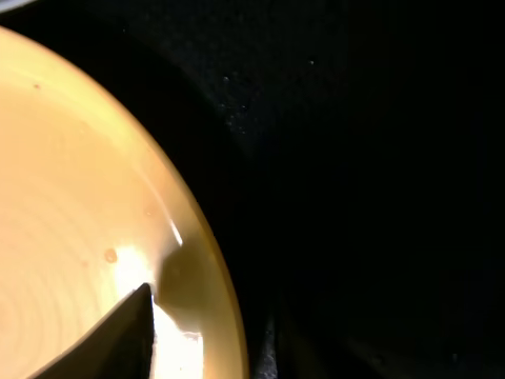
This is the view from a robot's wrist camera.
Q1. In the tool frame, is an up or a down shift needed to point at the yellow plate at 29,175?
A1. up

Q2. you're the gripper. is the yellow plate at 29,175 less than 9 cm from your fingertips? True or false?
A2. true

